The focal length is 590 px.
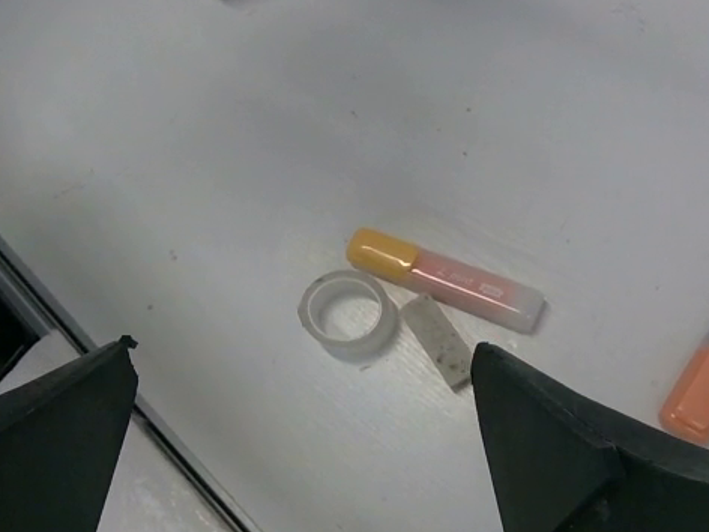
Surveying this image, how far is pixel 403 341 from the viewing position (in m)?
0.343

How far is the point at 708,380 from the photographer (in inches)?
11.02

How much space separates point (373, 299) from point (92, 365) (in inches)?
9.64

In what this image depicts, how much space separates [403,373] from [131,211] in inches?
9.56

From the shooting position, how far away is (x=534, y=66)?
1.261 ft

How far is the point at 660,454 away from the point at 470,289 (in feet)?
0.827

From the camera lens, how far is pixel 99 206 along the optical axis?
1.469ft

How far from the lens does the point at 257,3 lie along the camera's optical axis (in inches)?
18.77

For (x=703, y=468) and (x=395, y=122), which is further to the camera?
(x=395, y=122)

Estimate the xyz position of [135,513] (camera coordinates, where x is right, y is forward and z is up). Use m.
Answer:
(-0.133, 0.346, -0.150)

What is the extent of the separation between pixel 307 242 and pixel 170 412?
14.0 centimetres

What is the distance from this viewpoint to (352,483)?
1.057 ft

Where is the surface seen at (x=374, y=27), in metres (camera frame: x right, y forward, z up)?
(0.014, 0.433, 0.173)

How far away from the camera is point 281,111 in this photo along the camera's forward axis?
0.429m

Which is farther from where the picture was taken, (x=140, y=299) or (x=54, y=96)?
(x=54, y=96)

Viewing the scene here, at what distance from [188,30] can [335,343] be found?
31.0cm

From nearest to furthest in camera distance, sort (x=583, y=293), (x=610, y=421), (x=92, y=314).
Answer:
(x=610, y=421) < (x=583, y=293) < (x=92, y=314)

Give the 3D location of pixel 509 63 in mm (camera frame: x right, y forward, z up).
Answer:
(100, 390, 131)

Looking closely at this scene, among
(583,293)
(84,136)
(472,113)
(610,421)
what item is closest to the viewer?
(610,421)

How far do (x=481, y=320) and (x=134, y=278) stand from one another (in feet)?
0.797

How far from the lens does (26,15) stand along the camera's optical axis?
0.564 m

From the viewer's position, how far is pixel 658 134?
0.345 meters

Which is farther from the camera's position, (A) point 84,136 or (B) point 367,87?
(A) point 84,136
